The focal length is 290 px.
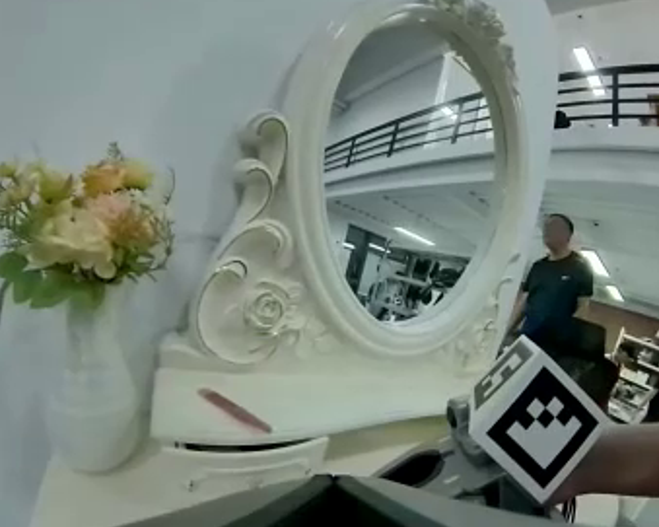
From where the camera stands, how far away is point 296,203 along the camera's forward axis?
36.5cm

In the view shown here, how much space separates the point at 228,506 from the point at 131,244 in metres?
0.217

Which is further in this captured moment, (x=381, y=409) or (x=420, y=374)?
(x=420, y=374)

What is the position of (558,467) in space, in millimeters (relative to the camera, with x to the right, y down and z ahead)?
(130, 105, 110)

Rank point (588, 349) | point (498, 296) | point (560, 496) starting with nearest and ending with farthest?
point (560, 496), point (498, 296), point (588, 349)

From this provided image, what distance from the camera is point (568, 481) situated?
123 millimetres

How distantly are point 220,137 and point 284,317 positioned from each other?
0.242m

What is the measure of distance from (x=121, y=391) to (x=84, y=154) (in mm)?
267

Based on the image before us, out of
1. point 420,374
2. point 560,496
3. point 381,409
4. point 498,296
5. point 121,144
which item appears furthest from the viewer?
point 498,296

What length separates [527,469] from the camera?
115mm

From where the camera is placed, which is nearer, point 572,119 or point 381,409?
point 381,409

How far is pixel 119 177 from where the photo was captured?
237 millimetres

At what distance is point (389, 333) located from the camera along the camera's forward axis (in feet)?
1.531

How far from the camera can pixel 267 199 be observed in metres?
0.356

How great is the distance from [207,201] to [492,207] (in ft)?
1.954

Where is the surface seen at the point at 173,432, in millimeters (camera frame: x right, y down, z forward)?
(-139, 141, 209)

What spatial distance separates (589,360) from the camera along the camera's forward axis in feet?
3.255

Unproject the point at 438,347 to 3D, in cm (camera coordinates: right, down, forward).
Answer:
(21.5, 15.8, 53.7)

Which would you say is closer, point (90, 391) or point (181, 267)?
point (90, 391)

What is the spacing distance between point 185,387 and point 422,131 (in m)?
5.076

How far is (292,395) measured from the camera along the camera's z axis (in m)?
0.338

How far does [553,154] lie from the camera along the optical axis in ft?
7.803

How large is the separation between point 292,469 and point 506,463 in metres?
0.216
